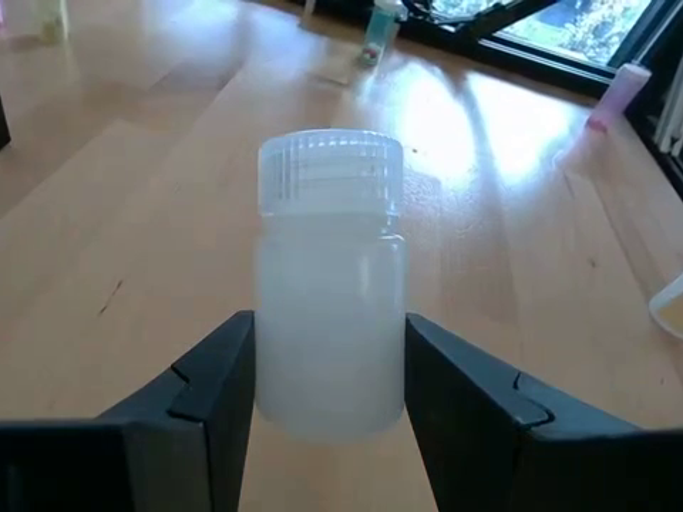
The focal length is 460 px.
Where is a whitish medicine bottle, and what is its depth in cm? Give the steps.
Pixel: (330, 249)
Edge pixels: (330, 130), (330, 441)
Span in the image = 441 - 130 = 311 px
Real span ≈ 6.1 cm
Distance = focal length × real span / span in the image = 460 × 6.1 / 311 = 9.0 cm
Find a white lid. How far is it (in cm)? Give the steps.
Pixel: (330, 169)
Edge pixels: (259, 172), (401, 172)
Span in the image = 401 - 259 = 142 px
Real span ≈ 2.9 cm
Distance = focal length × real span / span in the image = 460 × 2.9 / 142 = 9.4 cm
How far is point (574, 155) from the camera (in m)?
0.436
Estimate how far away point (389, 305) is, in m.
0.091
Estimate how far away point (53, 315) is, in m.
0.203
